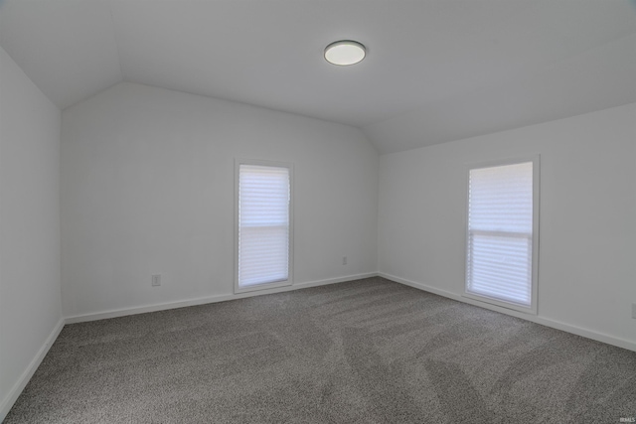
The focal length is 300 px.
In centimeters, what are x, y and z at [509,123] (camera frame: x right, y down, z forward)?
(225, -104, 348)

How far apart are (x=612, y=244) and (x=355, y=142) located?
348 cm

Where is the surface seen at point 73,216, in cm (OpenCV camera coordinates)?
(-258, 5, 310)

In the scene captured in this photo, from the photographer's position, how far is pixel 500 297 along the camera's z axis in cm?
366

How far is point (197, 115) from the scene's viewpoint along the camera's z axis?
3713 mm

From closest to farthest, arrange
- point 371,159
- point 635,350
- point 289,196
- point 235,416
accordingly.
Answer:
point 235,416, point 635,350, point 289,196, point 371,159

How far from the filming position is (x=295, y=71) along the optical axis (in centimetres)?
298

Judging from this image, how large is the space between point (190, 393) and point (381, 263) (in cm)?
393

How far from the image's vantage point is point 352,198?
5086 mm

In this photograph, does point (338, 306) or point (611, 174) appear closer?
point (611, 174)

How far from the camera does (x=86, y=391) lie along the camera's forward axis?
6.58ft

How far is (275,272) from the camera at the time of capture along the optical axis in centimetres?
434

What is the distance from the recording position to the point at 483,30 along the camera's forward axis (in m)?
2.18

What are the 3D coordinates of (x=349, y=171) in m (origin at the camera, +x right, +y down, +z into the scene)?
(0.53, -0.70, 5.04)

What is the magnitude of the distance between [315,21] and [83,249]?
3226 millimetres

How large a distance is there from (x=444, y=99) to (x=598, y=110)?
1.44 meters

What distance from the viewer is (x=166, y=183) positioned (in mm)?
3547

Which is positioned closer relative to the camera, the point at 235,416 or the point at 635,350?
the point at 235,416

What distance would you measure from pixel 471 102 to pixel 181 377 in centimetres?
399

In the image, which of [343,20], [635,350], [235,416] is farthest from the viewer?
[635,350]

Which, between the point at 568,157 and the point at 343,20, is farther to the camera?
the point at 568,157

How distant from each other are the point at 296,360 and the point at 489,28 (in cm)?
295

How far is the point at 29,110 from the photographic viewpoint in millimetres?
2236
